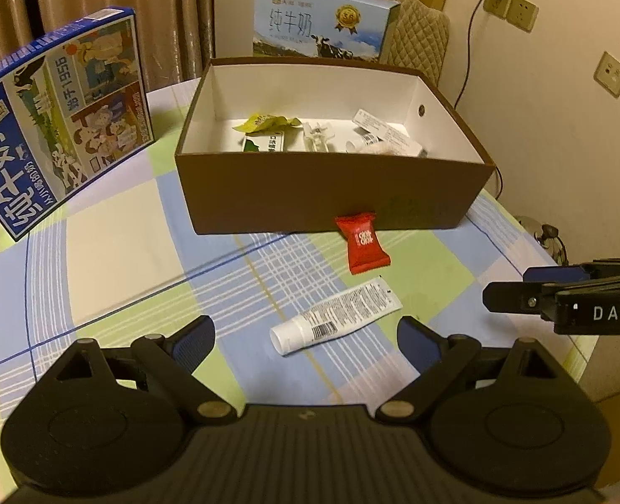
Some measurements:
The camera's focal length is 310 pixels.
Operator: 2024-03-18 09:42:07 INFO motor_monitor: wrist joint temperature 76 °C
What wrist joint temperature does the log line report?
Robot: The log line reports a wrist joint temperature of 76 °C.
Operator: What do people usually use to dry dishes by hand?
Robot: A tea towel
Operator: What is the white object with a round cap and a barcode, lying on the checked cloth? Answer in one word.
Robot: Tube
Operator: Please tell me the depth of point [87, 203] as seen from the camera. Tell me briefly.
Robot: About 0.354 m.
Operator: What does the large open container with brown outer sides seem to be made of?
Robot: Cardboard
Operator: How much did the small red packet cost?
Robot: Can't tell from the photo
Operator: How far away from the viewer does the red packet at pixel [361, 242] sit? Answer in a sentence.
Robot: It's roughly 0.340 m from the lens.
Operator: So how far away from us is point [552, 325] in this picture? Tell me briefly.
Robot: Estimated at 0.318 m.
